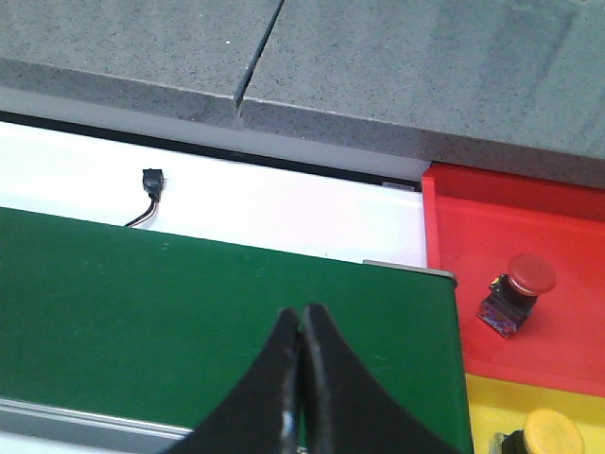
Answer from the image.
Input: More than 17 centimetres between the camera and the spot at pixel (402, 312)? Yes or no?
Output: yes
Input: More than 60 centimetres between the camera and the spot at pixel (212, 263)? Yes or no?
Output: no
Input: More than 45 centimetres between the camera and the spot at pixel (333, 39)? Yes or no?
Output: yes
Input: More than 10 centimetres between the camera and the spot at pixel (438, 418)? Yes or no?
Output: yes
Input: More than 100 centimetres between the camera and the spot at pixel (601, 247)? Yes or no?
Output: no
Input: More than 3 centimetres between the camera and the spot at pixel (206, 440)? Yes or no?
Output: yes
